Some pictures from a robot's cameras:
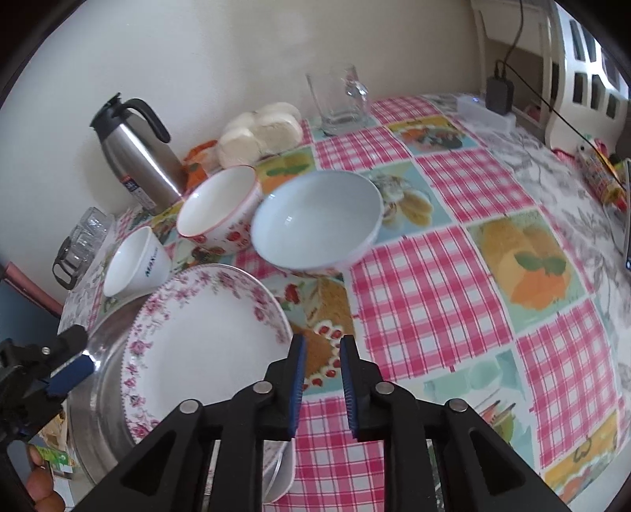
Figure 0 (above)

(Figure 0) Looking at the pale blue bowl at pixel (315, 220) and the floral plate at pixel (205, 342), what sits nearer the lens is the floral plate.
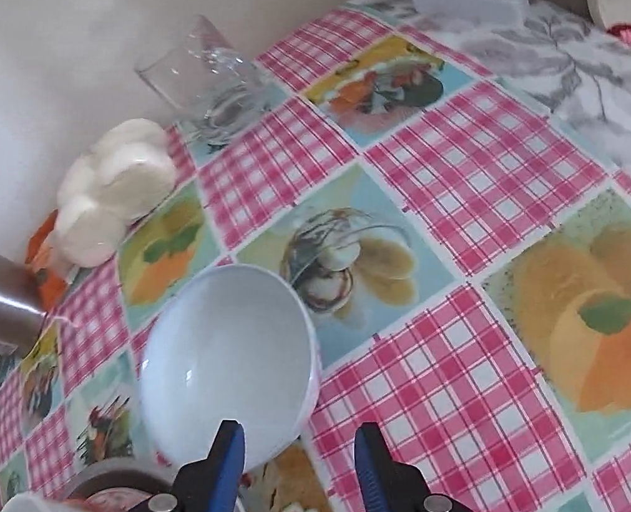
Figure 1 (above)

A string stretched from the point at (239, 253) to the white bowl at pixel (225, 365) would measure 9.8 cm.
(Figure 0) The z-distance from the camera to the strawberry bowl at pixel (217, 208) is 29.6 cm.
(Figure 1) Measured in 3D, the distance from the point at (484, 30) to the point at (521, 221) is 21.7 cm.
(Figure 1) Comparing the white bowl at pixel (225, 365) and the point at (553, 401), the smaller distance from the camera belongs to the point at (553, 401).
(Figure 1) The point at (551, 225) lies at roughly 19.3 cm from the camera.
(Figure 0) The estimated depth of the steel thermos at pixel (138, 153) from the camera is 31.3 cm.
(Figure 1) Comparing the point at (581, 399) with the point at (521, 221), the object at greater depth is the point at (521, 221).
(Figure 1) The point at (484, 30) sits 29.1 cm from the camera.
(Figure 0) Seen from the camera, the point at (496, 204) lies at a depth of 20.8 cm.
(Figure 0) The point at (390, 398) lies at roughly 6.9 cm from the camera.
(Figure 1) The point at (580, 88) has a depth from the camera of 22.4 cm.
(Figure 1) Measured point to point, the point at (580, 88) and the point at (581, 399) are 22.8 cm apart.
